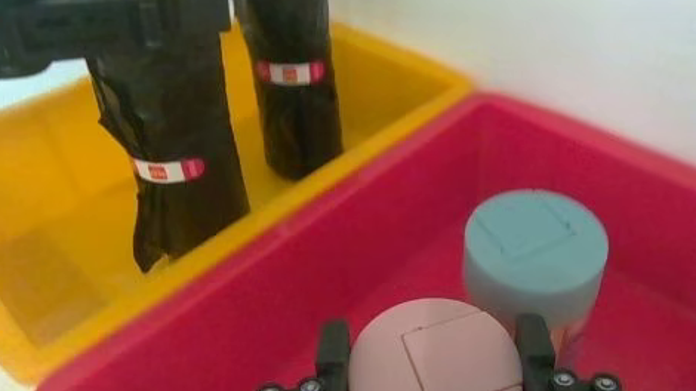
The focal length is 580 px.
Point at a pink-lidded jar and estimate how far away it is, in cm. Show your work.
Location: (436, 369)
Endpoints: (350, 378), (521, 375)
Size in pixels = √((521 - 350)² + (378 - 375)²) = 171 px
Real size ≈ 4.5 cm
Distance = focal length × real size / size in pixels = 580 × 4.5 / 171 = 15.3 cm
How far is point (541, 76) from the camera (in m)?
0.302
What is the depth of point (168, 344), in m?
0.202
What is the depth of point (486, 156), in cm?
31.5
